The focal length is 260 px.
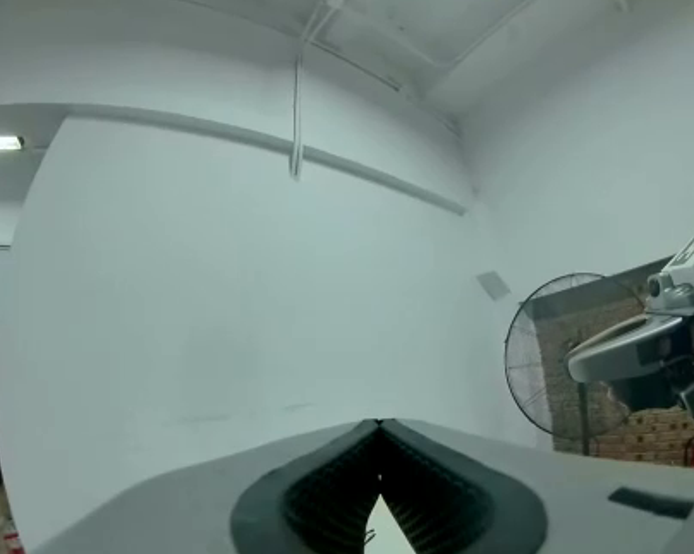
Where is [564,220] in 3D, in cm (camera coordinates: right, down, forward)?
(132.2, -37.3, 127.5)

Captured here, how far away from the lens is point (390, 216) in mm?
1366

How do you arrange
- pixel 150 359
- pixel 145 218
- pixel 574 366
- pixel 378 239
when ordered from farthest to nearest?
pixel 378 239
pixel 145 218
pixel 150 359
pixel 574 366

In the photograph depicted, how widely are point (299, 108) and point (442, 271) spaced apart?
1.18 meters

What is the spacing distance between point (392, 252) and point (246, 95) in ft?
3.48

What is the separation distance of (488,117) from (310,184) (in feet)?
5.68

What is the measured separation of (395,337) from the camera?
1133 mm

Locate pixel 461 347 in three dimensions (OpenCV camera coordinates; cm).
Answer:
(63.3, 39.1, 132.5)

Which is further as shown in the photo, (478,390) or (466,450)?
(478,390)

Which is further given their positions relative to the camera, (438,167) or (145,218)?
(438,167)

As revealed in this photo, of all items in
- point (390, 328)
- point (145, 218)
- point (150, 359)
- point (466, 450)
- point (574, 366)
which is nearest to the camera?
point (466, 450)

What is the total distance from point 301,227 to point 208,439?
33.46 inches

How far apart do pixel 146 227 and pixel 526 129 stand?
7.551 feet

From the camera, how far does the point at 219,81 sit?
1037 millimetres

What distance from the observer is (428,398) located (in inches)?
43.71

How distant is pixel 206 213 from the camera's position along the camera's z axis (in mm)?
901

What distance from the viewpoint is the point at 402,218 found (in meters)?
1.41

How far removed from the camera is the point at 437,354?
4.017ft

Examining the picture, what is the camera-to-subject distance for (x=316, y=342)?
95.3 centimetres

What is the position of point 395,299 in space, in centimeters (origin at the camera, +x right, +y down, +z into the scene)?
(23.0, 10.5, 120.4)

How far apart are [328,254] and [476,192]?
56.10 inches

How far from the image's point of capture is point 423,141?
1.71 meters

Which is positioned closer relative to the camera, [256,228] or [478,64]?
[256,228]
